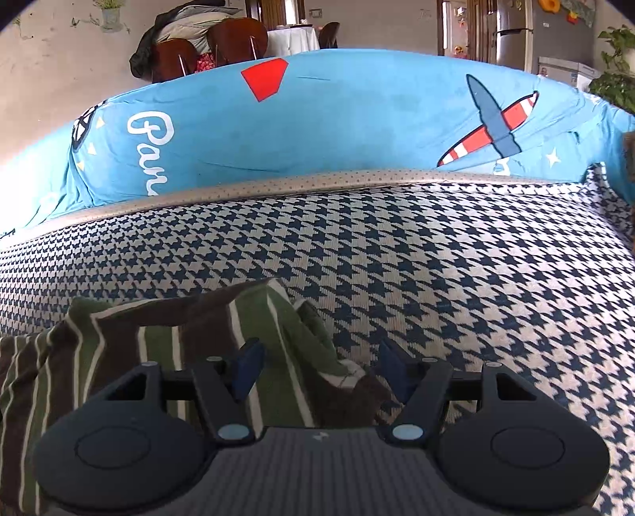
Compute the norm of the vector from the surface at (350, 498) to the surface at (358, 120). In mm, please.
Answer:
387
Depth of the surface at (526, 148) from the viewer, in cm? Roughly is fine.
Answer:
33
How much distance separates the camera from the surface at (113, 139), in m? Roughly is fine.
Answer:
0.35
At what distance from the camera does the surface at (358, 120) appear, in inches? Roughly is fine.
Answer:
13
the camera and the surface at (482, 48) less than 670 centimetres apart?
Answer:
Yes
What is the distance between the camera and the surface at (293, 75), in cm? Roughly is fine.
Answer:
32
